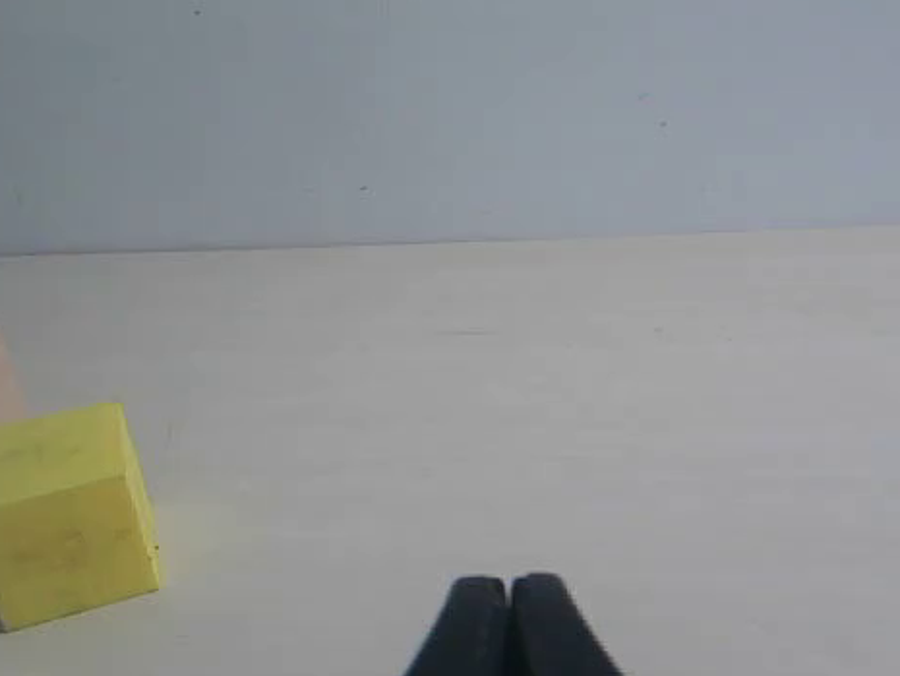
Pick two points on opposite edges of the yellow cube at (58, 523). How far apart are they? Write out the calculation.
Physical span ≈ 8.0 cm
Edges: (30, 420), (81, 609)
Span in pixels = √((81 − 30)² + (609 − 420)²) = 196 px
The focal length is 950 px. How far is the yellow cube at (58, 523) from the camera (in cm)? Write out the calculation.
Depth = focal length × physical span / span in pixels = 950 × 8.0 / 196 = 38.8 cm
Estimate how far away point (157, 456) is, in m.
0.479
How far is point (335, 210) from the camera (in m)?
0.690
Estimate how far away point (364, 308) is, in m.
0.609
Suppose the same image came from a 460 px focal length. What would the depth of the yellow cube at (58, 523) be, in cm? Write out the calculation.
Depth = focal length × physical span / span in pixels = 460 × 8.0 / 196 = 18.8 cm
